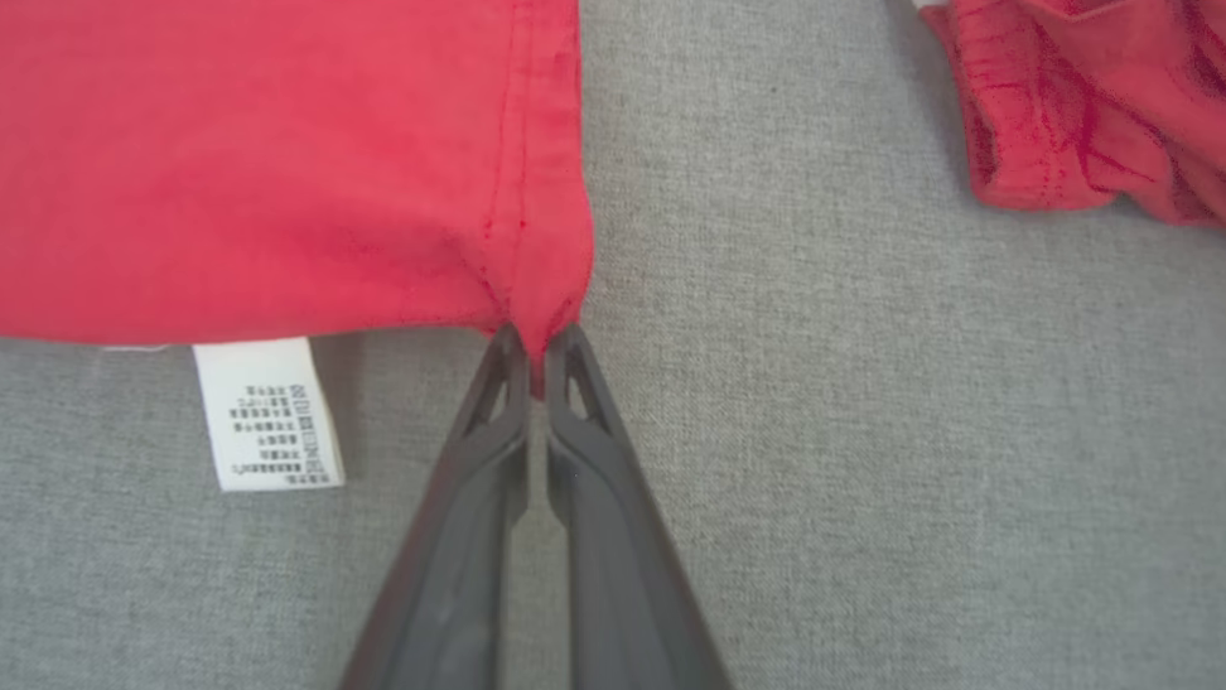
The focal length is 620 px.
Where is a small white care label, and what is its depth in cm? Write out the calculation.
Pixel: (268, 414)
Endpoints: (256, 342), (283, 490)
Size in the image = √((283 − 256)² + (490 − 342)²) = 150 px
True size ≈ 3.0 cm
Depth = focal length × true size ÷ size in the image = 620 × 3.0 ÷ 150 = 12.4 cm
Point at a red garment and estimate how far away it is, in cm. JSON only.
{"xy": [130, 73], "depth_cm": 15.7}
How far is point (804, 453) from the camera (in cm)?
13.9
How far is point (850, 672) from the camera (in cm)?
12.8
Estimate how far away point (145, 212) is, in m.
0.144
